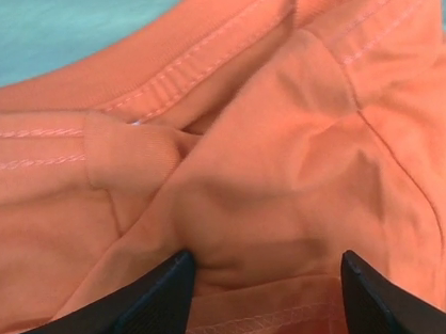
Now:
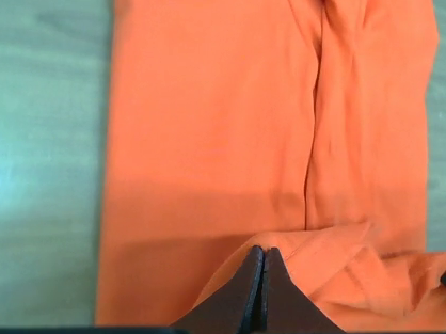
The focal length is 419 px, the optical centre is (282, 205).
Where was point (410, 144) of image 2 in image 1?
out of view
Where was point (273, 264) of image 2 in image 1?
on the gripper
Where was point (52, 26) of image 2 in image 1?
out of view
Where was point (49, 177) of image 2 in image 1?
out of view
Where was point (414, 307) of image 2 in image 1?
out of view
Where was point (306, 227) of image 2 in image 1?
out of view
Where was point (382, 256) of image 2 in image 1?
out of view
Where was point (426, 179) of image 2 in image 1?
out of view
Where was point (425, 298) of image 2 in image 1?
out of view
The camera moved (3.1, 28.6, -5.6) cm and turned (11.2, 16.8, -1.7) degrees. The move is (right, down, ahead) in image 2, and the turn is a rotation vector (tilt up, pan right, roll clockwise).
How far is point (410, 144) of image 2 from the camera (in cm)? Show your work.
Match in image 1: out of view, so can't triangulate
Depth by eye ≈ 29.5 cm
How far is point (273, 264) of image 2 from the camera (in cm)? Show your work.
Match in image 1: it moves with the camera, so can't triangulate
Depth by eye ≈ 12.7 cm
